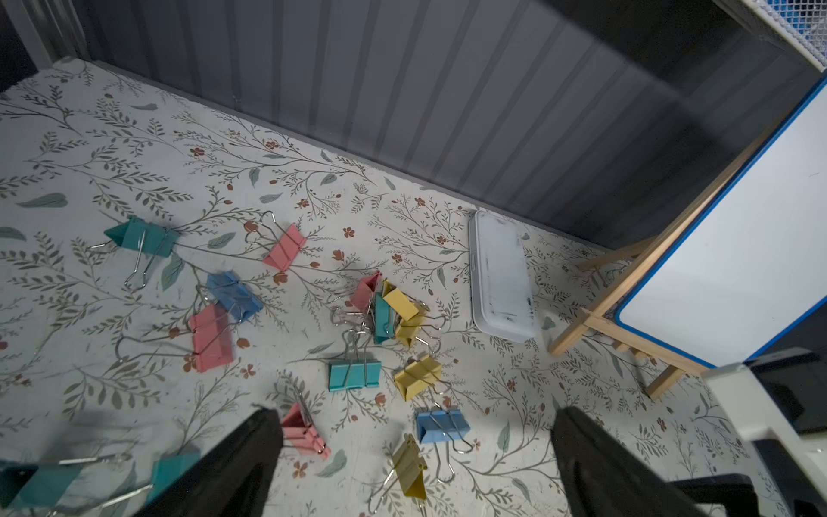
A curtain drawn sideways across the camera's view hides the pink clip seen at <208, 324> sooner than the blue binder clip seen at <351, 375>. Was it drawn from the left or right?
Left
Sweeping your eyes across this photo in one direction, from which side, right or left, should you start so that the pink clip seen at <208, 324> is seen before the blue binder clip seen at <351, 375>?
Left
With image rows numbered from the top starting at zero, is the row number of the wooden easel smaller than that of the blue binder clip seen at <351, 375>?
Yes
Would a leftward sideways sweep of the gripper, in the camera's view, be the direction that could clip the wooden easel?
No
